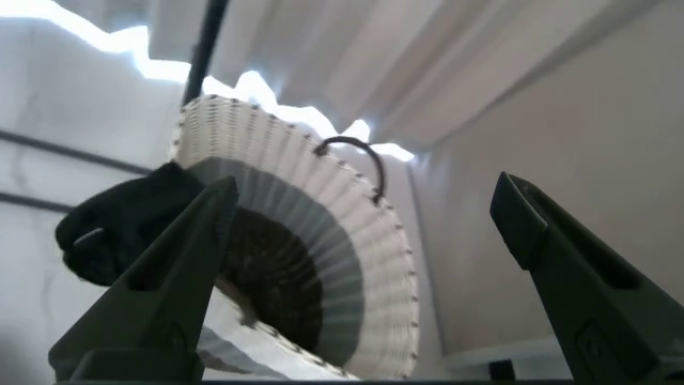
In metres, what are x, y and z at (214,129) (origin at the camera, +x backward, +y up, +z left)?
(-0.612, 0.107, 0.223)

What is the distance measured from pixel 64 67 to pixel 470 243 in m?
1.304

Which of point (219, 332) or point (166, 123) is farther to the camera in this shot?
point (166, 123)

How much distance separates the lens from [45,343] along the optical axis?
2.102 ft

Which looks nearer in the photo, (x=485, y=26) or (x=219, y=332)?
(x=219, y=332)

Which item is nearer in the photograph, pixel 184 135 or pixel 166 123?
pixel 184 135

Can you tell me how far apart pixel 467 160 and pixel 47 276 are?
1.260m

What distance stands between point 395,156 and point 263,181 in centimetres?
83.1

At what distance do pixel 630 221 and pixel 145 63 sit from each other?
1.383 metres

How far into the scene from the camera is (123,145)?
0.878m

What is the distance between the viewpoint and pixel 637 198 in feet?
2.808

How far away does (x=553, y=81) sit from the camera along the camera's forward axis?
3.624 feet

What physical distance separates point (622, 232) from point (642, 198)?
9.7 centimetres

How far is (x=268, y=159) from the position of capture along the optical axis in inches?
27.31

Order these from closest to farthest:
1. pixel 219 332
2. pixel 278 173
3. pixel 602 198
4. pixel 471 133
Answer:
pixel 219 332 < pixel 278 173 < pixel 602 198 < pixel 471 133

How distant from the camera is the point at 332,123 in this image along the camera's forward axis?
1283mm

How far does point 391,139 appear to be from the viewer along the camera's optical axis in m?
1.379

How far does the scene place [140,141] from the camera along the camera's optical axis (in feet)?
2.971

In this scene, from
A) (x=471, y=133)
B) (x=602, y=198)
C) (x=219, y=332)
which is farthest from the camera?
(x=471, y=133)

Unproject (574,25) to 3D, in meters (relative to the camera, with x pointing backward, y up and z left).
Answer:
(-0.981, 0.477, -0.681)

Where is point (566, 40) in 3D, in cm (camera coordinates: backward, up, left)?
(-103.6, 45.7, -69.5)

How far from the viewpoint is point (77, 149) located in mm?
817

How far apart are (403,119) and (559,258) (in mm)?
1179
